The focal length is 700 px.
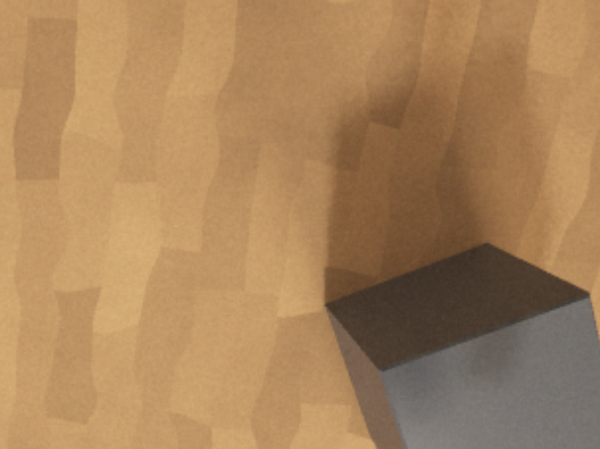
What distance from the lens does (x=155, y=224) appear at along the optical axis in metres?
0.126

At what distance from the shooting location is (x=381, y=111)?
13.1 centimetres

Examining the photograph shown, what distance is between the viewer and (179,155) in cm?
12.4

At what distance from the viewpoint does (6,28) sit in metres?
0.113

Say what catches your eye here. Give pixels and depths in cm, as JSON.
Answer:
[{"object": "block", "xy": [480, 382], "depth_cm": 11.1}]

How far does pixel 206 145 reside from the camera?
0.125 metres

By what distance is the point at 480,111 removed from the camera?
0.444ft
